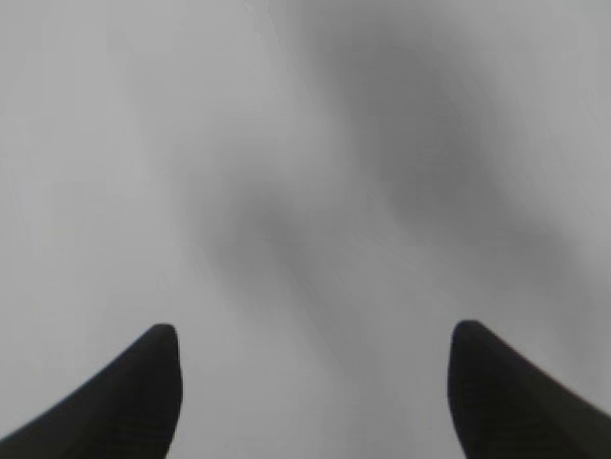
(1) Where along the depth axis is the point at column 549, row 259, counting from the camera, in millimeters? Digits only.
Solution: 165
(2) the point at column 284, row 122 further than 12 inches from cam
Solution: no
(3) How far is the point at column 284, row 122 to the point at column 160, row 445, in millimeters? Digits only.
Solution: 126
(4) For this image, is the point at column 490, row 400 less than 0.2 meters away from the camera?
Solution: yes
